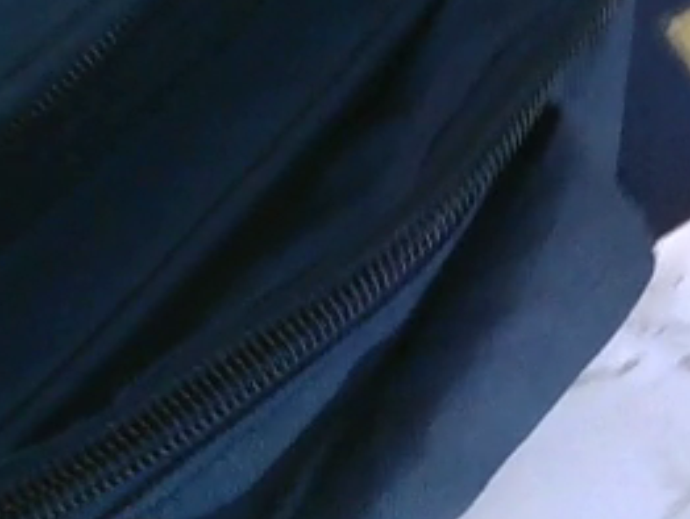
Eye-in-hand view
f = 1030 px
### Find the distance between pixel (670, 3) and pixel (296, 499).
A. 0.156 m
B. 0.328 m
A.

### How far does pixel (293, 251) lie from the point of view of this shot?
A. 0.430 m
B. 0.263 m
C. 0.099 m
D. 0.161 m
D.

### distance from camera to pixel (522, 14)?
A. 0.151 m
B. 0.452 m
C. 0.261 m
A.

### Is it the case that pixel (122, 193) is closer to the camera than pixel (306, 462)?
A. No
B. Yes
A.

